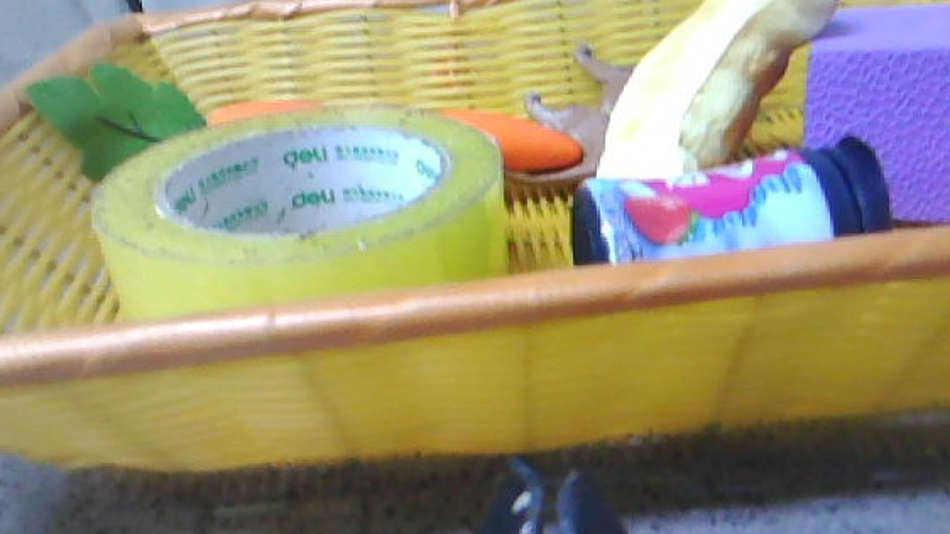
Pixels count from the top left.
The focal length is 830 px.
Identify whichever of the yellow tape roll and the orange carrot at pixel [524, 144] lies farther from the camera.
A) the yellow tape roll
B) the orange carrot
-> B
